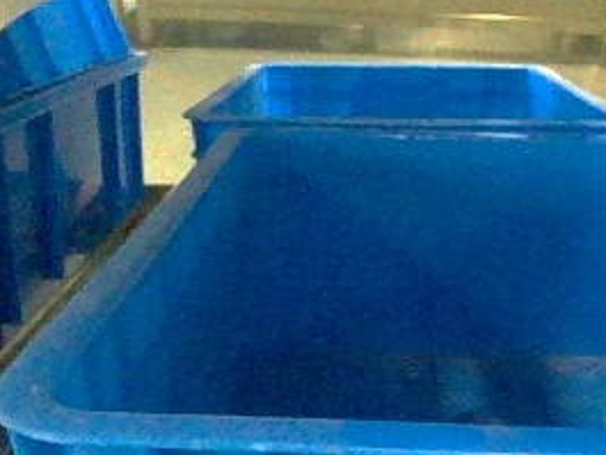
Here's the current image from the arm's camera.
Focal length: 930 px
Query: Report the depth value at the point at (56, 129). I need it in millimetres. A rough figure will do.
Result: Roughly 788 millimeters
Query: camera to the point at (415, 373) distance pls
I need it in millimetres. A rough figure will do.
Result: Roughly 612 millimeters
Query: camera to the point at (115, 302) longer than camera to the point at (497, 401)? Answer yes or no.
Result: No
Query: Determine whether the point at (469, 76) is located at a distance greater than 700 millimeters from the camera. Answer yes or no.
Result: Yes
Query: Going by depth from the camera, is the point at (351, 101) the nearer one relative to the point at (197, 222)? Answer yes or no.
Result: No
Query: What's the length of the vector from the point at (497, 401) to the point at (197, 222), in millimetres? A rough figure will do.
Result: Roughly 251 millimeters
